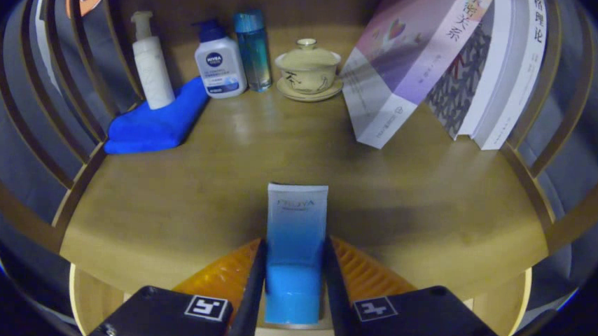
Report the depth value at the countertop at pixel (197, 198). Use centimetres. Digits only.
19.2

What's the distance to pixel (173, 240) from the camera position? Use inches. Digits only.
6.3

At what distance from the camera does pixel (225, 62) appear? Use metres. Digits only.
0.261

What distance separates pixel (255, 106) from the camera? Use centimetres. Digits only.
29.4

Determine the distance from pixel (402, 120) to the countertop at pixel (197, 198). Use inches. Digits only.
8.0

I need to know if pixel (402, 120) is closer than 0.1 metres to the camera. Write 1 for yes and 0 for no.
0

